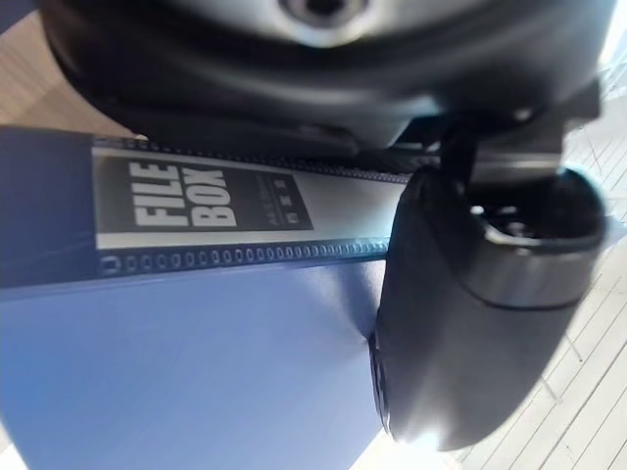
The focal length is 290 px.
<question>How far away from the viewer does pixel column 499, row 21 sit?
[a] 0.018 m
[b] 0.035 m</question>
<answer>[b] 0.035 m</answer>
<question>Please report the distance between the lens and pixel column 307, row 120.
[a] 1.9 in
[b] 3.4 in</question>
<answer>[a] 1.9 in</answer>
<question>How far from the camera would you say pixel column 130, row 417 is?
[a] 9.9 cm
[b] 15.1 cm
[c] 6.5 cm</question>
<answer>[c] 6.5 cm</answer>
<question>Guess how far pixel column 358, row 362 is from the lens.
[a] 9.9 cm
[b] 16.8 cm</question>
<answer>[a] 9.9 cm</answer>
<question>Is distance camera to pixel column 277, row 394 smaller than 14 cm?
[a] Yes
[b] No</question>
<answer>[a] Yes</answer>
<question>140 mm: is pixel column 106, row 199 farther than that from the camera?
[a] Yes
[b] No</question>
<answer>[b] No</answer>
